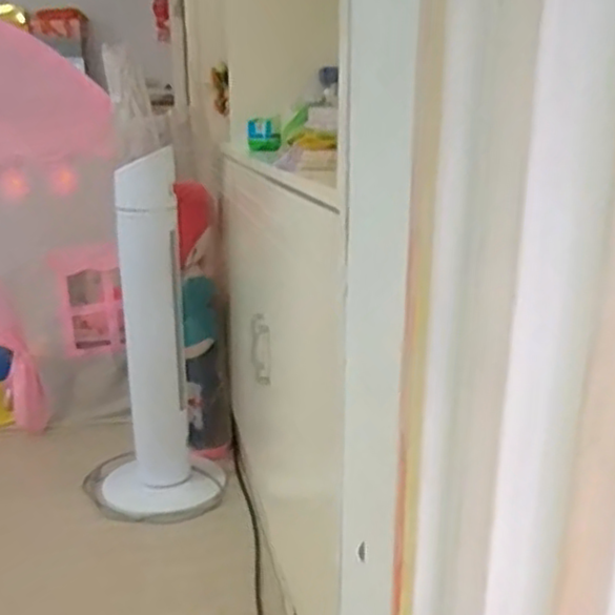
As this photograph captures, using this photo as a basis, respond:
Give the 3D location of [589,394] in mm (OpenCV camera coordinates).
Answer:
(79, 25, 204)

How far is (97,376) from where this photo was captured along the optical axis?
209.2 centimetres

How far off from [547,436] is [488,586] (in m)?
0.062

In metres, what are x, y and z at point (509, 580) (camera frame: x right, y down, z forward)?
(0.067, 0.091, 0.236)

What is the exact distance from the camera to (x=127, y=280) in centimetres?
172.6

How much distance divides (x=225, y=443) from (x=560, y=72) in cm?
182.4

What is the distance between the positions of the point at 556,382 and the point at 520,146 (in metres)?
0.067

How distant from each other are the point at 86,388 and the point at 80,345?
0.126 meters

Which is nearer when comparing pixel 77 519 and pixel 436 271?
pixel 436 271

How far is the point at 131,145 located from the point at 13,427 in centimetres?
93.4

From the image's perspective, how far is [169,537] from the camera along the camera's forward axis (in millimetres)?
1636

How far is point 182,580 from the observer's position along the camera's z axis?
149.9 cm

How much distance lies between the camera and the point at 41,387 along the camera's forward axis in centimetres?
210.2

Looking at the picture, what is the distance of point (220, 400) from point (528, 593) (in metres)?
1.759

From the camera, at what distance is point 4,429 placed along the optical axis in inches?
83.18

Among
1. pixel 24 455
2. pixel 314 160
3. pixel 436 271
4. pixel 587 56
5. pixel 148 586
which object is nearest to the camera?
pixel 587 56

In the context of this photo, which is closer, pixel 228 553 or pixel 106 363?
pixel 228 553

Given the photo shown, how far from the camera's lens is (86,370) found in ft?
6.853

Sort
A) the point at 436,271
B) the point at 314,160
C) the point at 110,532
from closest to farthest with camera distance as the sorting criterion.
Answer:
the point at 436,271 < the point at 314,160 < the point at 110,532

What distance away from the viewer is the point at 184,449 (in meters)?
1.776

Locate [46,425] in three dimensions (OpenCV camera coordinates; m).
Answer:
(-0.753, 0.342, 2.098)

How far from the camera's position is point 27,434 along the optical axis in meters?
2.099

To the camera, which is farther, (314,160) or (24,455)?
(24,455)
